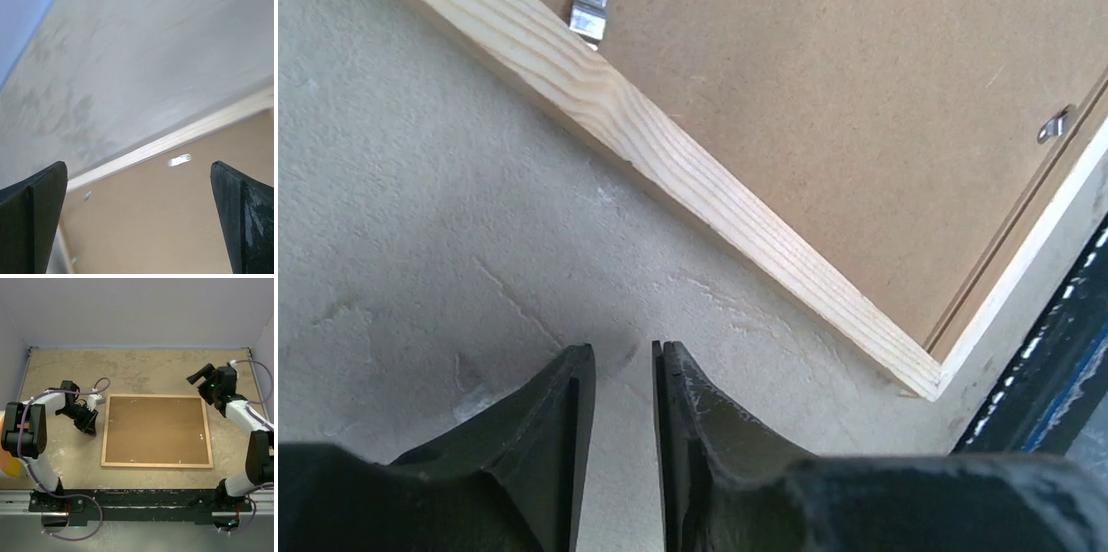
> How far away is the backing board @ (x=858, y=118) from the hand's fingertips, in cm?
10.1 cm.
